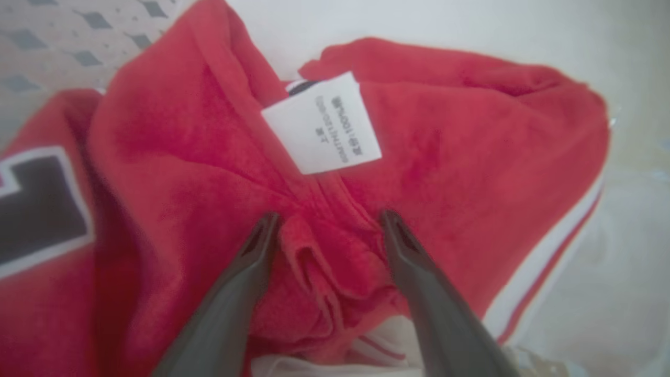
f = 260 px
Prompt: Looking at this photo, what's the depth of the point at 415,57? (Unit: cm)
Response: 11.7 centimeters.

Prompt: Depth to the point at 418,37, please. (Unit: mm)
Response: 121 millimeters.

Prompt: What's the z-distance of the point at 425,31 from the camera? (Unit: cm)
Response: 12.1 centimeters.

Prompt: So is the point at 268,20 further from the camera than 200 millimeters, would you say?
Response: No.

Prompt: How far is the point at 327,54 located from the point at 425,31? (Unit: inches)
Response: 2.0 inches.

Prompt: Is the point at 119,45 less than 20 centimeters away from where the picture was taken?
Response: Yes.

